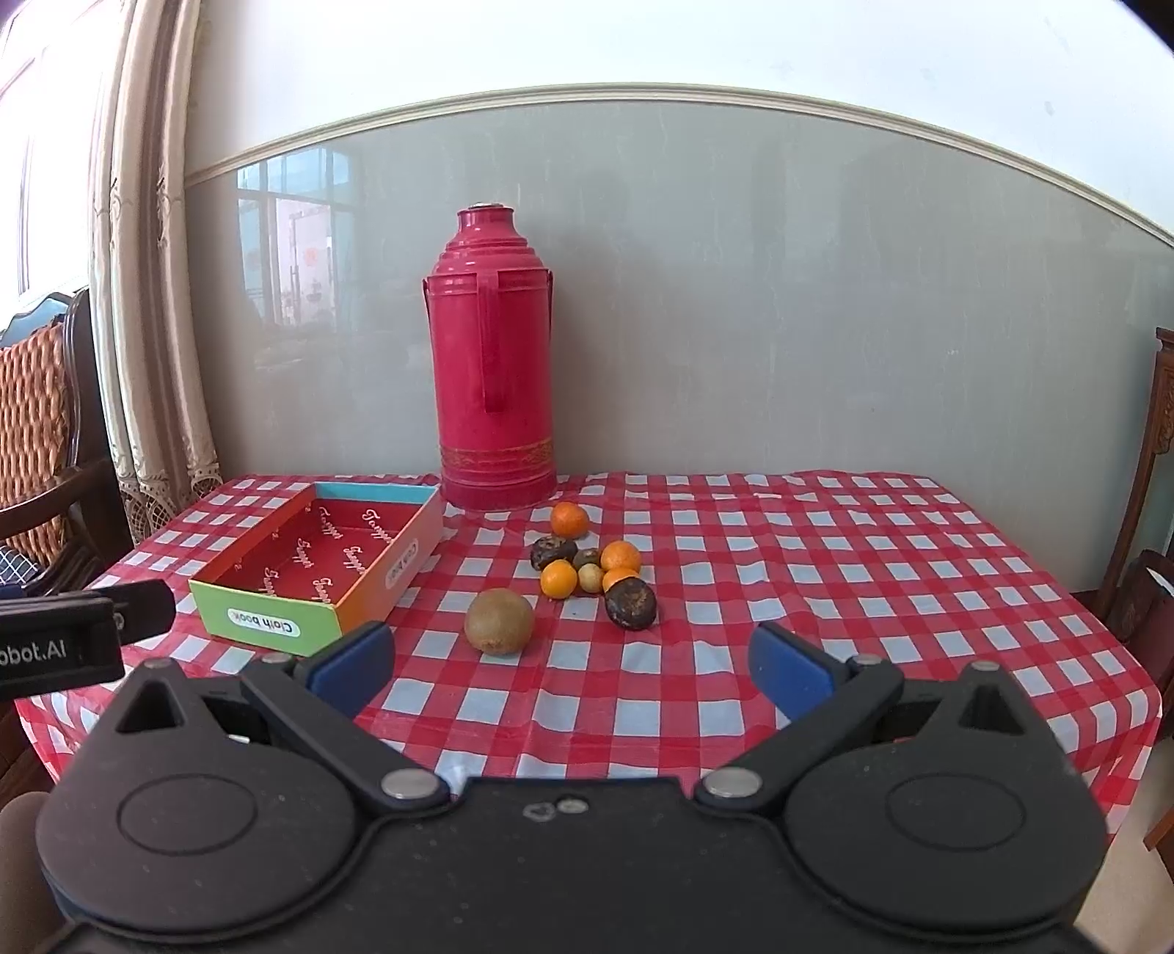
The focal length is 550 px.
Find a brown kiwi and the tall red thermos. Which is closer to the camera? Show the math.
Brown kiwi: pixel (500, 621), depth ≈ 39.5 cm
Tall red thermos: pixel (497, 360), depth ≈ 58.3 cm
Comparison: 39.5 < 58.3
Closer to the camera: brown kiwi
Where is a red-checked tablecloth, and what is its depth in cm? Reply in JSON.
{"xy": [844, 558], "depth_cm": 51.8}
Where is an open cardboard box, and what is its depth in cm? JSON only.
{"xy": [331, 551], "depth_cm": 55.6}
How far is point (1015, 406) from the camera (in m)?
0.672
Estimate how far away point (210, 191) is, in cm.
66.3
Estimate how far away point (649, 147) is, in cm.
61.4
